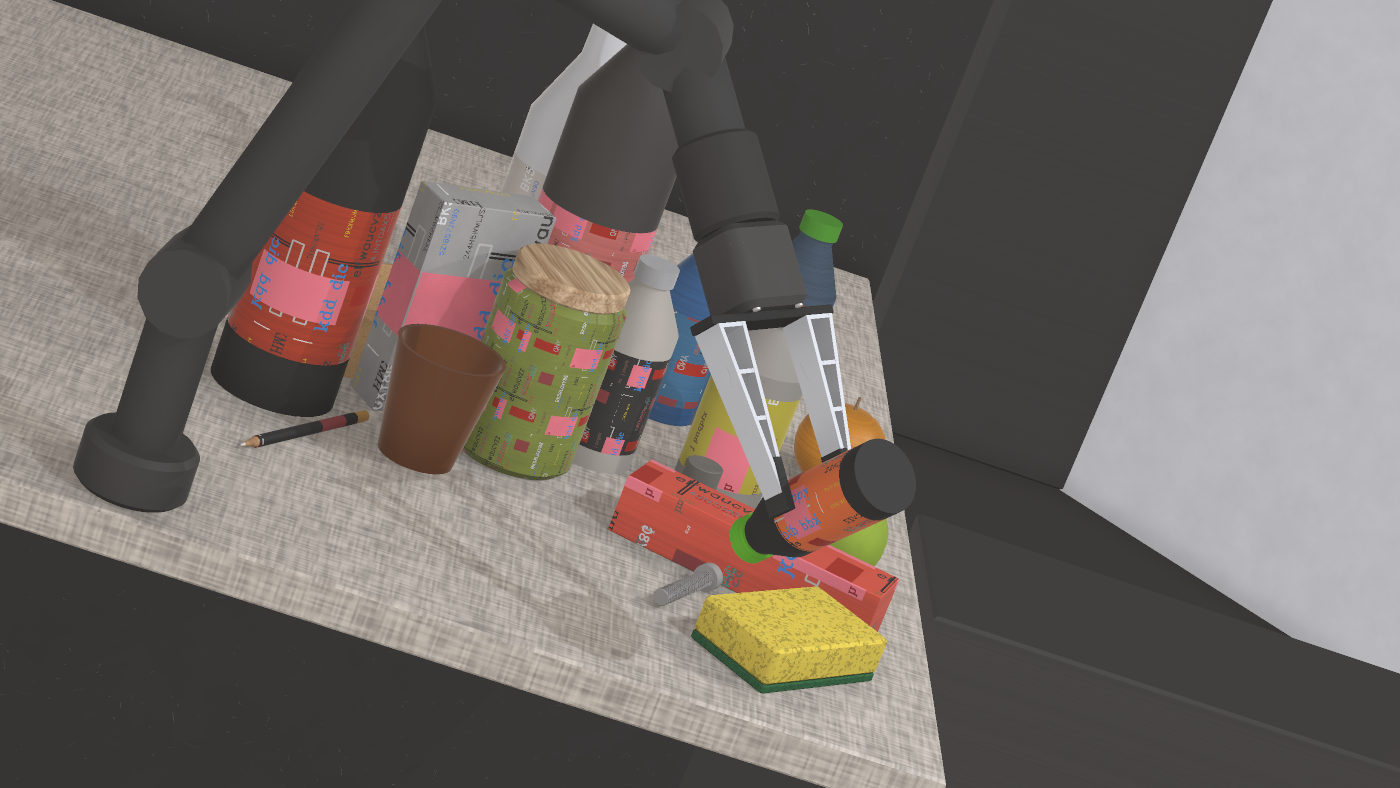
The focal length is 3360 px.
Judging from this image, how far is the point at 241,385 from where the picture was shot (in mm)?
2277

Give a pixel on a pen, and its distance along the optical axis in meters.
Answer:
[307, 429], 2.256 meters

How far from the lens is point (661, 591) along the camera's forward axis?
219.9cm

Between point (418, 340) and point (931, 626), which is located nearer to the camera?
point (418, 340)

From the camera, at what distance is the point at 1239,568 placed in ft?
16.631

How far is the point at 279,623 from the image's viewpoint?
3.150 metres

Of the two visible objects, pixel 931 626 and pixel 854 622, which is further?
pixel 931 626

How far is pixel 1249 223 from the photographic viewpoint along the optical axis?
502.3 cm

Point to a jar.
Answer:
(547,359)

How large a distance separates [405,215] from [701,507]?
57.3 cm

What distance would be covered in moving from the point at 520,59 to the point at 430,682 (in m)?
0.614

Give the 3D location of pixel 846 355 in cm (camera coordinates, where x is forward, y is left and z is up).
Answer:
(281.2, -12.3, 3.2)

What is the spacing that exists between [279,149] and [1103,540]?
3.266 meters

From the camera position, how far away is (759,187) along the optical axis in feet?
6.767

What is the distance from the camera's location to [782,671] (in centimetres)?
214.3

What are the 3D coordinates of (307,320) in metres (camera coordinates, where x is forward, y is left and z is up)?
(2.256, 0.264, 0.049)

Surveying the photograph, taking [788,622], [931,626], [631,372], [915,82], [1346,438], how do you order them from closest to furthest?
[788,622] → [631,372] → [915,82] → [931,626] → [1346,438]

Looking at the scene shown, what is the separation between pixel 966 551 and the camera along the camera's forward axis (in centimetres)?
406.7

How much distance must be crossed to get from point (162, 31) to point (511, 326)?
789 millimetres
